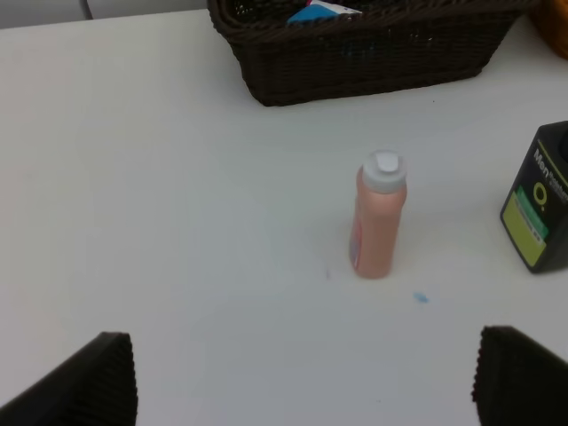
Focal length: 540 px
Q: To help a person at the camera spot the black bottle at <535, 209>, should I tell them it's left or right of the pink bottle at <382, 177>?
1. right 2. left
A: 1.
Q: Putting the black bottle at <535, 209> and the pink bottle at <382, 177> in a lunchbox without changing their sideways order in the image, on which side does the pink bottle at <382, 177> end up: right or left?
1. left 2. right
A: 1.
